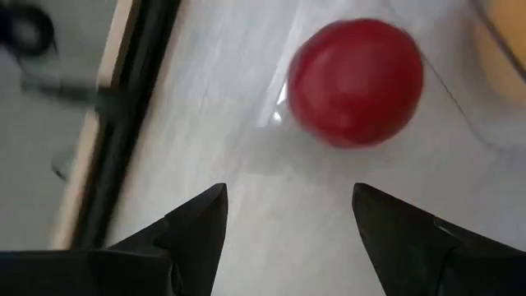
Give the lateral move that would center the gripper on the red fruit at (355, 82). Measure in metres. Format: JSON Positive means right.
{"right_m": 0.031}
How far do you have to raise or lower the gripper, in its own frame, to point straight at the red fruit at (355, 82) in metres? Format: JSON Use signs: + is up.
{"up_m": 0.043}
